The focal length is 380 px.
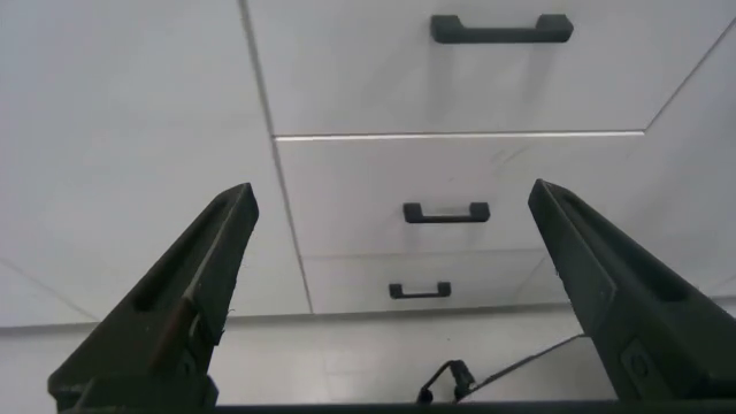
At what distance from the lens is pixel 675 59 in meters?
0.325

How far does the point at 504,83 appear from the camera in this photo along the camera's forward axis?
332 mm

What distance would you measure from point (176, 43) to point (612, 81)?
14.66 inches

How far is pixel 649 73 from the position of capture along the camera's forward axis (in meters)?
0.335

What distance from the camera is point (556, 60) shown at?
318mm

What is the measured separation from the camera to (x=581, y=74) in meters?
0.331

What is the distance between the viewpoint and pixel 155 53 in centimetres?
28.7

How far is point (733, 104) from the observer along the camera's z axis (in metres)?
0.372

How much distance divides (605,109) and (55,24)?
1.536ft

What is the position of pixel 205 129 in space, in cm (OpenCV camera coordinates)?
(-15.0, -7.8, 34.8)

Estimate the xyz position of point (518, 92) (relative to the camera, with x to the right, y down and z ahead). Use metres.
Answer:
(0.138, -0.110, 0.341)

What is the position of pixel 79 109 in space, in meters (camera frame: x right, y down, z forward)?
(-0.248, -0.090, 0.322)

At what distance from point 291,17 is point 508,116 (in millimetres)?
218

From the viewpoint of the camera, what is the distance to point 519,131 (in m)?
0.382

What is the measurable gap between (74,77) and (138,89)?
46mm

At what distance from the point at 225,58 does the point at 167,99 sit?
70 millimetres

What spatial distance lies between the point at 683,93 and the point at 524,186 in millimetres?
169

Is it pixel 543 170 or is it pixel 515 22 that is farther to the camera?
pixel 543 170

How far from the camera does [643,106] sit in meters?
0.366
